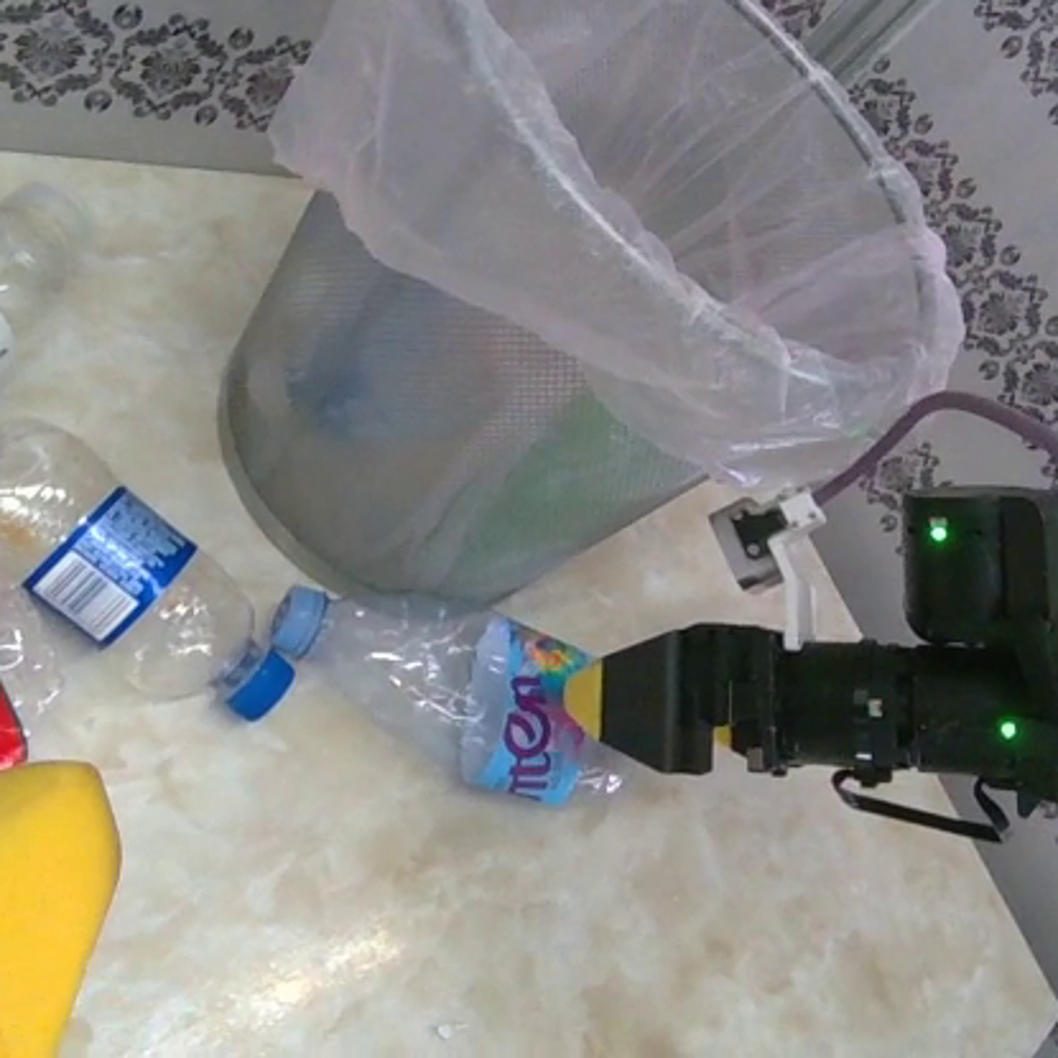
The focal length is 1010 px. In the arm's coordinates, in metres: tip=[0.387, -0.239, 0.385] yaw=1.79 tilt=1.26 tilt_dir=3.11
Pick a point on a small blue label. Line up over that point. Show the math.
Small blue label: pixel (110, 562)
Going straight down, the gripper lands: below the picture
Gap right in the picture ≈ -0.014 m
Gap up in the picture ≈ 0.191 m
Picture right, in the arm's axes = (cos(yaw), sin(yaw)) = (cos(1.79), sin(1.79)) = (-0.217, 0.976)
Picture up, in the arm's axes = (-sin(yaw), cos(yaw)) = (-0.976, -0.217)
Move = gap right · picture right + gap up · picture up = -0.014 · (-0.217, 0.976) + 0.191 · (-0.976, -0.217) = (-0.183, -0.055) m
Goal = tip + move = (0.387, -0.239) + (-0.183, -0.055) = (0.204, -0.294) m
Length of the move = √((-0.183)² + (-0.055)²) = 0.191 m
Lined up before the move (within 0.02 m)? 0.191 ≥ 0.02, so no
